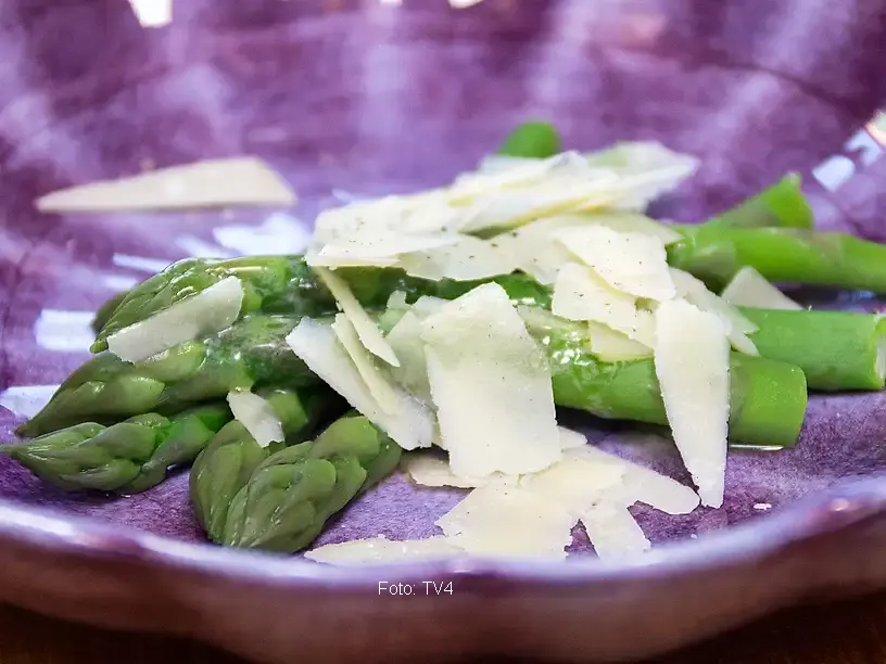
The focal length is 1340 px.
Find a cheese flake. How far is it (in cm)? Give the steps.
Pixel: (696, 391)
Edges: (681, 299), (711, 506)
Apparent size = √((711 - 681)² + (506 - 299)²) = 209 px
Actual size ≈ 3.2 cm
Depth = focal length × actual size / apparent size = 1340 × 3.2 / 209 = 20.5 cm
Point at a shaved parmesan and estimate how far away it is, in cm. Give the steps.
Pixel: (178, 188)
Edges: (37, 201), (285, 181)
Apparent size = √((285 - 37)² + (201 - 181)²) = 249 px
Actual size ≈ 5.4 cm
Depth = focal length × actual size / apparent size = 1340 × 5.4 / 249 = 29.1 cm
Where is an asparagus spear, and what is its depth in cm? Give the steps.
Pixel: (175, 375)
Edges: (19, 428), (288, 349)
Apparent size = √((288 - 19)² + (428 - 349)²) = 280 px
Actual size ≈ 4.4 cm
Depth = focal length × actual size / apparent size = 1340 × 4.4 / 280 = 21.1 cm
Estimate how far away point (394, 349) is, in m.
0.21
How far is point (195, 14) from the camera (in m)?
0.31
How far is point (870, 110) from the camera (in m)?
0.28
